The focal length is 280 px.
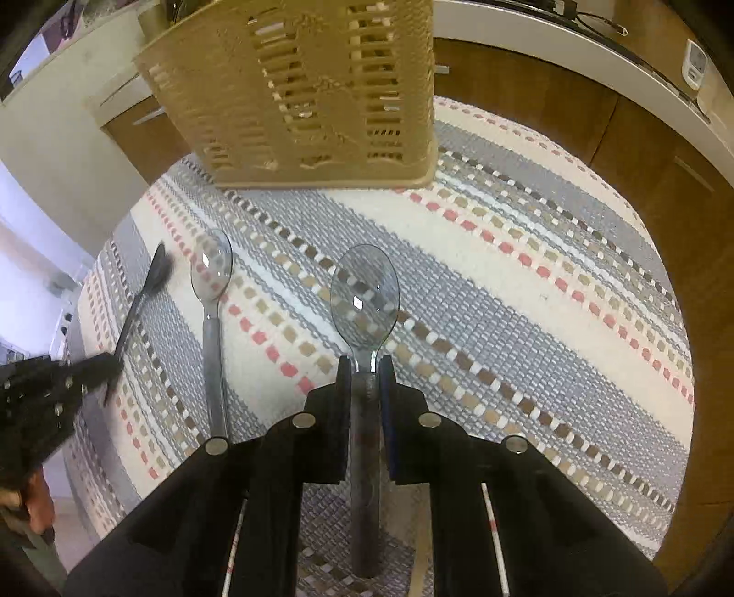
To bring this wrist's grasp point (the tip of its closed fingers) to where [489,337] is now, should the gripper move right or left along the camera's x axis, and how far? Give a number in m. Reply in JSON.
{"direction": "right", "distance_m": 0.061}

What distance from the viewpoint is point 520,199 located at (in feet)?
0.53

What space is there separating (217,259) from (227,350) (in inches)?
2.64

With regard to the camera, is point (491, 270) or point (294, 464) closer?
point (294, 464)

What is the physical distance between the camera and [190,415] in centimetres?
13.5

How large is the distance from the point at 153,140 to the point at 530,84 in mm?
719

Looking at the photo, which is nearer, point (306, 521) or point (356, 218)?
point (306, 521)

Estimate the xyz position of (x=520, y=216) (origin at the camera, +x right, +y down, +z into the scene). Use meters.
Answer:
(0.099, -0.052, 0.156)

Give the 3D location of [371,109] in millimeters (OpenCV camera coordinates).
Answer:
(3, -102, 127)

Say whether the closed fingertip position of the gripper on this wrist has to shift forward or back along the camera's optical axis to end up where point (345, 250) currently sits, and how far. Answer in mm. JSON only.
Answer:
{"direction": "forward", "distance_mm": 34}

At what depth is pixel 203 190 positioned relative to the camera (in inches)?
8.55

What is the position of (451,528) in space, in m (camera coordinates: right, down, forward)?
(0.018, 0.047, 0.042)

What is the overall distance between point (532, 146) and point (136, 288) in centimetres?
35.8

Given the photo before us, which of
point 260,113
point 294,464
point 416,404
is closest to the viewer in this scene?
point 294,464

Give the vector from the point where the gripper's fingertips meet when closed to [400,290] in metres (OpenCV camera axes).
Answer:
(0.017, -0.041, 0.019)

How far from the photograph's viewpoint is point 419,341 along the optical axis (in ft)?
0.45

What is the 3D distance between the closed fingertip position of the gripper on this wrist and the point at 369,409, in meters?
0.02

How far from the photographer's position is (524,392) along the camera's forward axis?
0.12m

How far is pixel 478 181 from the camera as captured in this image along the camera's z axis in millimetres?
172

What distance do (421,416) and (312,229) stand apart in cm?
13.3

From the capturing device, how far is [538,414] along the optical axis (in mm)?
110

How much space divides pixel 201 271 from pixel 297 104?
0.415 ft

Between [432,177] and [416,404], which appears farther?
[432,177]

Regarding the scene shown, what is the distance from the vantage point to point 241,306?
0.16m

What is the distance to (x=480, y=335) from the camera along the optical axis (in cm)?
13.2

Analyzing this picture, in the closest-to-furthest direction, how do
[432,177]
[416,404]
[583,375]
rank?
[416,404], [583,375], [432,177]

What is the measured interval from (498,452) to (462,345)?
7.2cm
